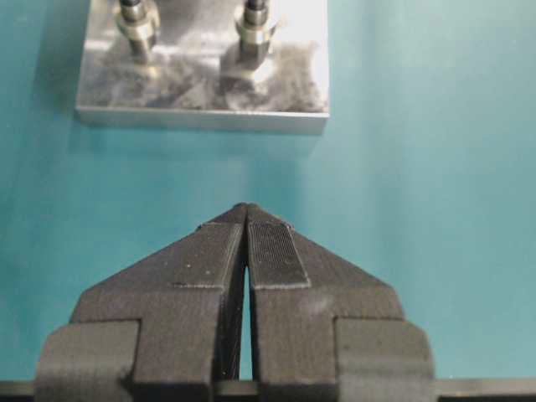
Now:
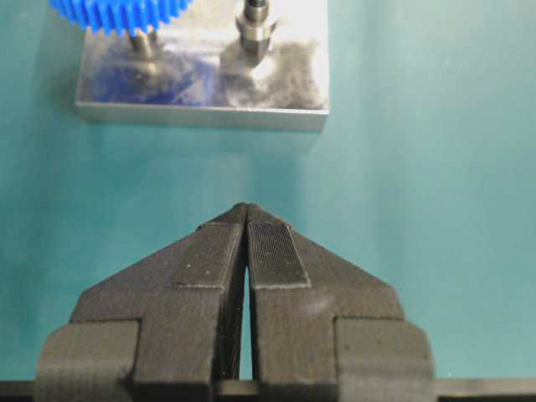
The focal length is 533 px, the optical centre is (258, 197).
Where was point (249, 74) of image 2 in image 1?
[249, 77]
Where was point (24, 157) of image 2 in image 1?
[25, 161]
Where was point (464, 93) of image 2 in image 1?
[464, 94]
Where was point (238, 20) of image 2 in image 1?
[237, 24]
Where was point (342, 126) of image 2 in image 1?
[343, 128]
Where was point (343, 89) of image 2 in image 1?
[343, 91]
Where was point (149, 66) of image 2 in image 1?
[149, 70]
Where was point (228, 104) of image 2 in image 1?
[228, 107]
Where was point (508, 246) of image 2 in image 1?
[509, 247]
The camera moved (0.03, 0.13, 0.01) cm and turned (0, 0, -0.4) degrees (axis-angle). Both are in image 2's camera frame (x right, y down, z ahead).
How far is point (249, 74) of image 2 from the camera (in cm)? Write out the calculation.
Same point in image 1: (249, 77)
Lens distortion: small
With the camera's turn undone = (249, 77) rotated by (0, 0, 0.4) degrees = (250, 77)
Disparity in y = 77 − 74 = 3 px, too small to triangulate
Depth by eye ≈ 28.6 cm
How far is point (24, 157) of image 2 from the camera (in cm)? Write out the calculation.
Same point in image 1: (25, 161)
Lens distortion: small
With the camera's turn undone = (25, 161) rotated by (0, 0, 0.4) degrees = (25, 159)
Disparity in y = 159 − 157 = 2 px, too small to triangulate
Depth by eye ≈ 28.6 cm
